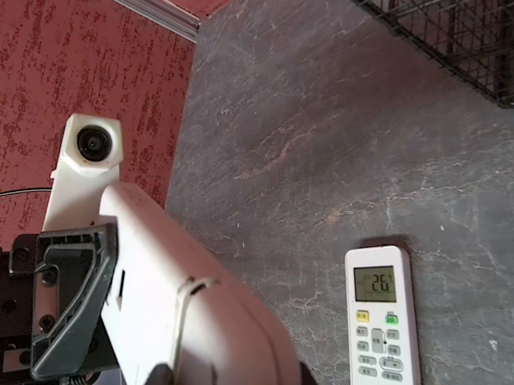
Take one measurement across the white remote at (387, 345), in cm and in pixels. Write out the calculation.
Actual size: about 5.4 cm
Edges: (349, 349), (416, 343)
Apparent size = sqrt((416 - 349)^2 + (349 - 343)^2) = 67 px
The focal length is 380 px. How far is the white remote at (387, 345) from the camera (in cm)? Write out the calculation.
Depth = focal length * actual size / apparent size = 380 * 5.4 / 67 = 30.6 cm
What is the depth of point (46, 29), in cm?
66.5
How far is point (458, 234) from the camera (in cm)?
28.6
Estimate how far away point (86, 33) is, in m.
0.704
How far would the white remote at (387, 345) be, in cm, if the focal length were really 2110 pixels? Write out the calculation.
Depth = focal length * actual size / apparent size = 2110 * 5.4 / 67 = 170.1 cm
